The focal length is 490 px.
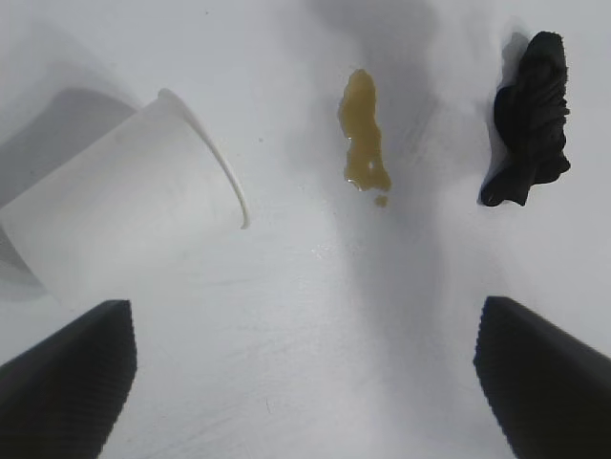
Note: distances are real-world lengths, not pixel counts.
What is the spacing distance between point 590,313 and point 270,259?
30.4 centimetres

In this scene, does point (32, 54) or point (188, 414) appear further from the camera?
point (188, 414)

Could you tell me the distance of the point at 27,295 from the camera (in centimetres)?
20.6

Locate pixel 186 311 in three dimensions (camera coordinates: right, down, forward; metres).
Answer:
(-0.061, 0.046, 0.242)

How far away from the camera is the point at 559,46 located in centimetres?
33.1

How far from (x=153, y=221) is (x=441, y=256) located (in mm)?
212

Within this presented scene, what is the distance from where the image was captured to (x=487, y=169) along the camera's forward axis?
1.150 ft

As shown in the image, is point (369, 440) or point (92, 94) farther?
point (369, 440)

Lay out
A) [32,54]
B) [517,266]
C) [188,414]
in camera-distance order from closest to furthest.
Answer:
[32,54], [188,414], [517,266]

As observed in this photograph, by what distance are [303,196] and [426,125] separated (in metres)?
0.103

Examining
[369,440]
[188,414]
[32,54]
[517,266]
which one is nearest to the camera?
[32,54]

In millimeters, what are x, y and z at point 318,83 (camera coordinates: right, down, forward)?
(4, -75, 279)

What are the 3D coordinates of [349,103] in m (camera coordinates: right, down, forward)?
(0.022, -0.066, 0.290)

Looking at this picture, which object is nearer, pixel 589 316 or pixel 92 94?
pixel 92 94

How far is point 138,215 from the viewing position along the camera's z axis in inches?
6.98

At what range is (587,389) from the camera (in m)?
0.082

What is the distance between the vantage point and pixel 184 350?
0.242 meters

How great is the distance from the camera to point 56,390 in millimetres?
88

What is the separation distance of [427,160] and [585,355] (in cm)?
24.0

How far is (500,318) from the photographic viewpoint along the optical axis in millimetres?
112

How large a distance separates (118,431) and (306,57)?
0.210m

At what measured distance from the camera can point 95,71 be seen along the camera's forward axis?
0.716 ft

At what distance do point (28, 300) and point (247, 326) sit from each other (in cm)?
10.2
